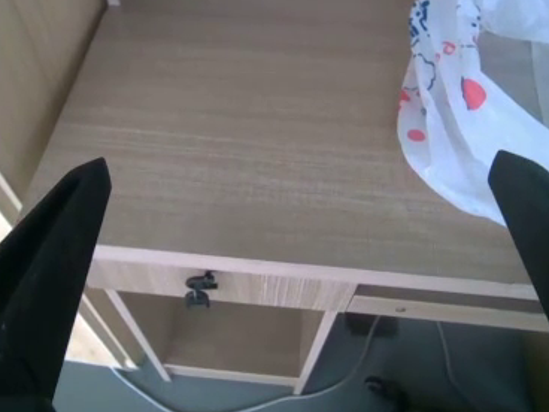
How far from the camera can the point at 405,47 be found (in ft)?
1.87

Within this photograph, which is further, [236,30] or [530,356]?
[530,356]

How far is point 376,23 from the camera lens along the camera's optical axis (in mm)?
590

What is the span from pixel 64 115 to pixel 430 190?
374mm

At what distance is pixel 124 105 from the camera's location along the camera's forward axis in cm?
49.6

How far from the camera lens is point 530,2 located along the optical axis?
1.736 feet

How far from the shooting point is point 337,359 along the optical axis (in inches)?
41.69

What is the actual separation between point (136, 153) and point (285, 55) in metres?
0.21

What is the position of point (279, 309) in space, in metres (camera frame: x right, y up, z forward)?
(0.007, -0.205, 0.961)

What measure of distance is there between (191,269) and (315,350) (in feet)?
1.16

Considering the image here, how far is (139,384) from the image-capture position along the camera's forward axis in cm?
100.2

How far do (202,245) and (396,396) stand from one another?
770 millimetres

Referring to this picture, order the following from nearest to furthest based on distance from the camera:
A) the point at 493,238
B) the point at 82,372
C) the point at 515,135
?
1. the point at 515,135
2. the point at 493,238
3. the point at 82,372

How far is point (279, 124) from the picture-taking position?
49.9 centimetres

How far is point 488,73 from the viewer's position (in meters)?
0.53

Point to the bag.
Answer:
(491,79)

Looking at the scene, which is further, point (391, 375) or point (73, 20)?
point (391, 375)

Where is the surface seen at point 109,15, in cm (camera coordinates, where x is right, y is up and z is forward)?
(-20.0, 22.9, 56.3)
